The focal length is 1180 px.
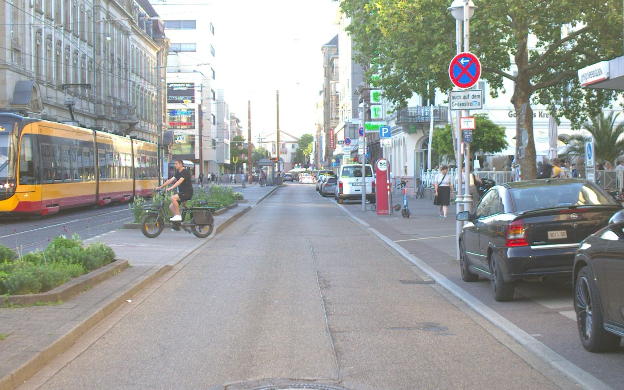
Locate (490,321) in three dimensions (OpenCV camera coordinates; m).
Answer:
(1.92, 1.35, 12.75)

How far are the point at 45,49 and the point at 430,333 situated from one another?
2747 inches

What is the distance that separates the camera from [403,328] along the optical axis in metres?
12.0

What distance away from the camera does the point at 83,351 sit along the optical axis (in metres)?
10.3

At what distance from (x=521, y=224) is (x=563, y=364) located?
12.5 feet

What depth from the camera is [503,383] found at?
8.81m

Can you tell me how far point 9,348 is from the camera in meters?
9.72

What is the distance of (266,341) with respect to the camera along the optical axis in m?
11.0

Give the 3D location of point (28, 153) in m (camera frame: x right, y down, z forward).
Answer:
(-9.08, -1.32, 37.93)

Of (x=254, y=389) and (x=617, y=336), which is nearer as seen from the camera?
(x=254, y=389)

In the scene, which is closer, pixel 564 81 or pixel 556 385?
pixel 556 385

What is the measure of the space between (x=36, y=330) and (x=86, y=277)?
4.56m

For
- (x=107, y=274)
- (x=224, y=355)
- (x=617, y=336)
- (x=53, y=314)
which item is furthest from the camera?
(x=107, y=274)

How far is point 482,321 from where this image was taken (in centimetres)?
1274

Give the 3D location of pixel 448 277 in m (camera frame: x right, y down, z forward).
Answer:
(2.05, 1.23, 17.79)

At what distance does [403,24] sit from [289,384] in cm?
2967

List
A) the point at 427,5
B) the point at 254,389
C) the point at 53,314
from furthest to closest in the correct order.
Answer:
the point at 427,5
the point at 53,314
the point at 254,389

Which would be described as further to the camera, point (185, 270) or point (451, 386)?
point (185, 270)

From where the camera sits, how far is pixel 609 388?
27.8 feet

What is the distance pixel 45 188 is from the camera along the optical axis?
122ft

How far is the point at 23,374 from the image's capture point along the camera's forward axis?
337 inches

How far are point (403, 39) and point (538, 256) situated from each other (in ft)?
84.7

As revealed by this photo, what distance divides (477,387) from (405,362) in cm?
129
